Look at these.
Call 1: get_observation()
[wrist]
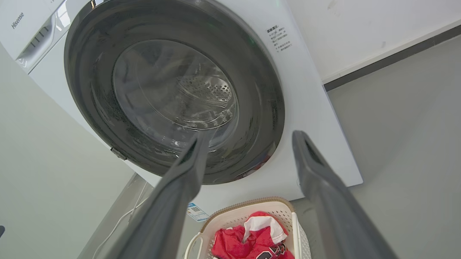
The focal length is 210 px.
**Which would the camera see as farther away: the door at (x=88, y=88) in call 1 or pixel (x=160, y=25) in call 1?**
door at (x=88, y=88) in call 1

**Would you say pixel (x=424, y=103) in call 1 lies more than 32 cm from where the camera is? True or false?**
True.

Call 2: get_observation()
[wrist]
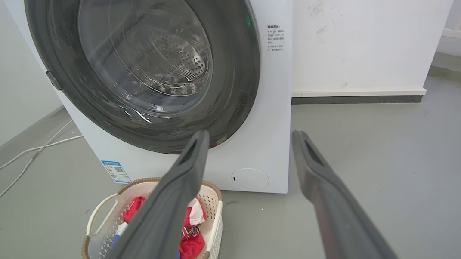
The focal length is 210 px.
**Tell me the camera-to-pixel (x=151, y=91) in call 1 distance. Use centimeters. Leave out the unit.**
55

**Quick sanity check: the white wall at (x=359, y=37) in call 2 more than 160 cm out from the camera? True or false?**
False.

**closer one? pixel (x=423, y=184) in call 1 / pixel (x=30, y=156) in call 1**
pixel (x=423, y=184) in call 1

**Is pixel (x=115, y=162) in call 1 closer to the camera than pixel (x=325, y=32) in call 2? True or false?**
False.

